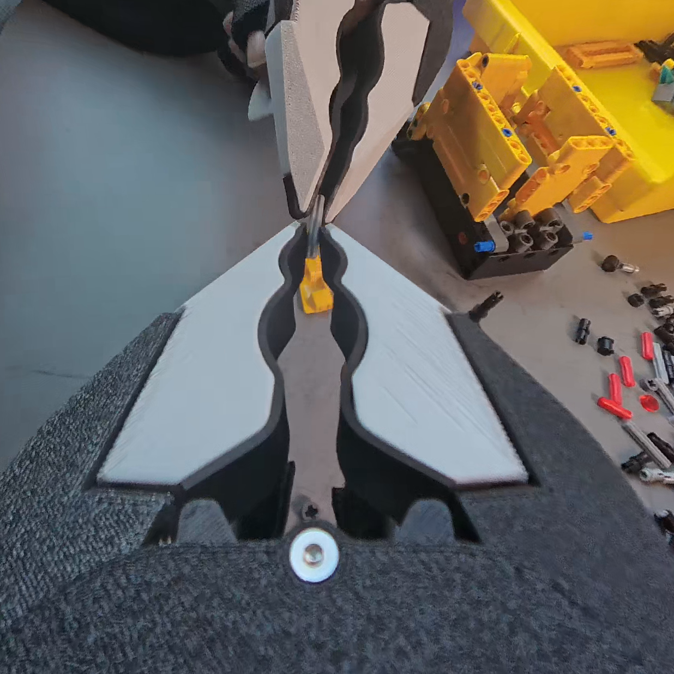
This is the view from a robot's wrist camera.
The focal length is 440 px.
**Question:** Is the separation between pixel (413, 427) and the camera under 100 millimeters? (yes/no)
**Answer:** Yes.

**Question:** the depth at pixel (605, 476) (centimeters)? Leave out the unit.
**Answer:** 7.0

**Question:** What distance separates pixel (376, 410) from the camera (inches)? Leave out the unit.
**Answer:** 3.0

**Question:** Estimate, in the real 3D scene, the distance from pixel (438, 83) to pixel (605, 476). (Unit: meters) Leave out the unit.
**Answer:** 0.322

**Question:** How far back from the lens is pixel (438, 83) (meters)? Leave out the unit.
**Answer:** 0.308

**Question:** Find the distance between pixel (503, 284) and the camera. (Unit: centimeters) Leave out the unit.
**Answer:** 24.8

